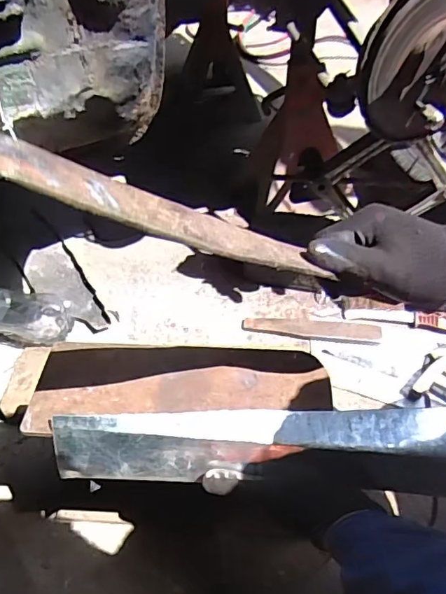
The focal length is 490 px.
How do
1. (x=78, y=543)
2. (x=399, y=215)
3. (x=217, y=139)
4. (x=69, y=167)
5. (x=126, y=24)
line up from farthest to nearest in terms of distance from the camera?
(x=217, y=139)
(x=78, y=543)
(x=126, y=24)
(x=399, y=215)
(x=69, y=167)

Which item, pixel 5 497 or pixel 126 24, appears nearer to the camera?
pixel 126 24

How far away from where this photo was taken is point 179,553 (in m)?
0.637

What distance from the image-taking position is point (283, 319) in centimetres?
93.5

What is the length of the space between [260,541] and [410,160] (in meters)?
0.844

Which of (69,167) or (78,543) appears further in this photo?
(78,543)

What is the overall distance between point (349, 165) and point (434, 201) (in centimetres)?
17.5

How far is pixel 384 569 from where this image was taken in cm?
35.3

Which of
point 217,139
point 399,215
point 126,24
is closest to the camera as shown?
point 399,215

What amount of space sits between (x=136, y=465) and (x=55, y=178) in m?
0.319

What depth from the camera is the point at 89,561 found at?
624 mm

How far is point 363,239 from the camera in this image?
1.383 feet

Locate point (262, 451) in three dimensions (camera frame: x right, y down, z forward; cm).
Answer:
(4.0, 15.6, 47.8)

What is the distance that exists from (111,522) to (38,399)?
25.7cm

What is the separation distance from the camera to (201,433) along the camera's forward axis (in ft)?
1.574

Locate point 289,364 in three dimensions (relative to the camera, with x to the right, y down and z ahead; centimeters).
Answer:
(7.5, 7.8, 55.0)

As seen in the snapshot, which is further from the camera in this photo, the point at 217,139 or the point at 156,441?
the point at 217,139

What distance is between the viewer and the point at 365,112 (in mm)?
714

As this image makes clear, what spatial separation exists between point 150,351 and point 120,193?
0.915 ft

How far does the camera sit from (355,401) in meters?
0.816

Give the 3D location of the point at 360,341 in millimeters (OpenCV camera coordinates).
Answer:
(254, 85, 902)

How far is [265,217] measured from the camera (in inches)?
41.81

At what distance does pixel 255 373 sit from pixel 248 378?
0.011 metres
